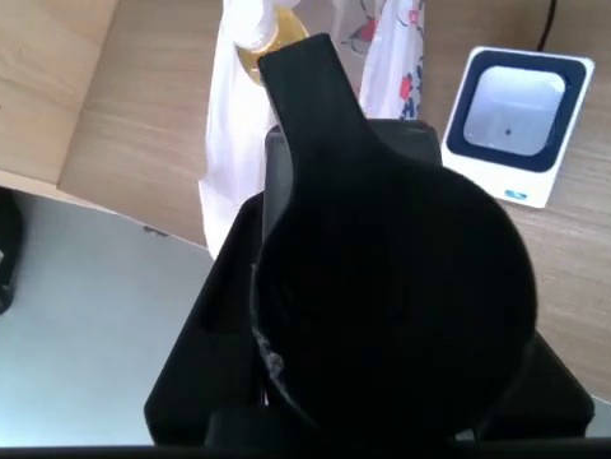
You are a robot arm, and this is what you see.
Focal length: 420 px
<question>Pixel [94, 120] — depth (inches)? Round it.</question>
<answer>roughly 24 inches</answer>
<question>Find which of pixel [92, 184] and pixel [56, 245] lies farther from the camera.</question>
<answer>pixel [56, 245]</answer>
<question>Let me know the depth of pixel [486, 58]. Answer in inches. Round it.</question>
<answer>roughly 13 inches</answer>
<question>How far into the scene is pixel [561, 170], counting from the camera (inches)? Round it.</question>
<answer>roughly 14 inches</answer>
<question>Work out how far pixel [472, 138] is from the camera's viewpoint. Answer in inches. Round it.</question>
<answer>roughly 13 inches</answer>
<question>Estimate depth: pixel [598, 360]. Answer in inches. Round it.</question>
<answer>roughly 12 inches</answer>
